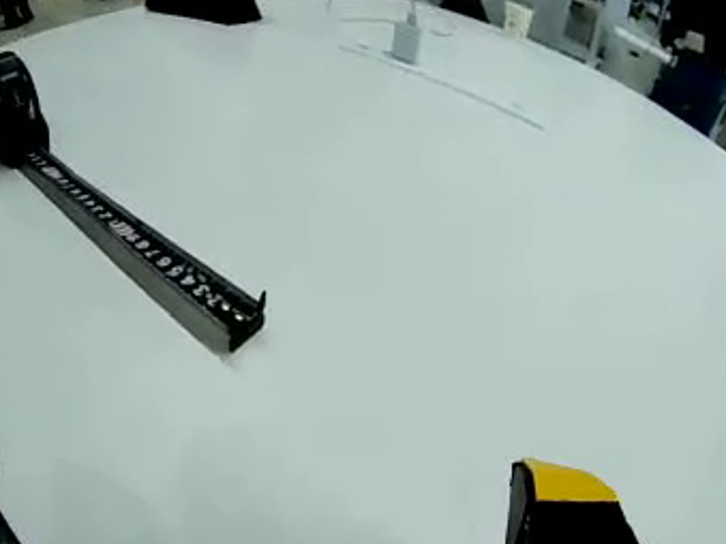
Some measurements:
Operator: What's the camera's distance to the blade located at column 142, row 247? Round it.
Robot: approx. 23 centimeters
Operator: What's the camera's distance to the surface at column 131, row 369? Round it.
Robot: approx. 19 centimeters
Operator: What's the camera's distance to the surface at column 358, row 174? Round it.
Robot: approx. 34 centimeters
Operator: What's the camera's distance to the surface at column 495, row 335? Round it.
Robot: approx. 25 centimeters
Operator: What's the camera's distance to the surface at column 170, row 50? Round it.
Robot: approx. 48 centimeters
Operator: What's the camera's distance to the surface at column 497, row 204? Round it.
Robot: approx. 35 centimeters
